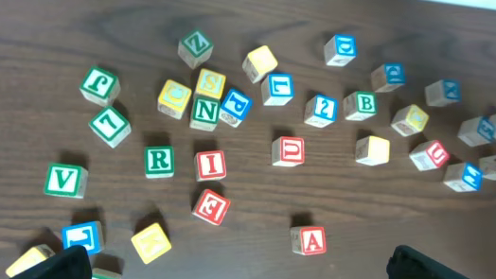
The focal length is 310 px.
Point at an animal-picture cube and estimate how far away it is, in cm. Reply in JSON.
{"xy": [67, 177], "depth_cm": 30.1}
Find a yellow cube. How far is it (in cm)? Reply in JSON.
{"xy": [151, 241], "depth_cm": 30.9}
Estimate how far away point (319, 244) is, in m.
0.353
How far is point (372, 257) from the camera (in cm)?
39.9
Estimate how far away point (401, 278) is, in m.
0.089
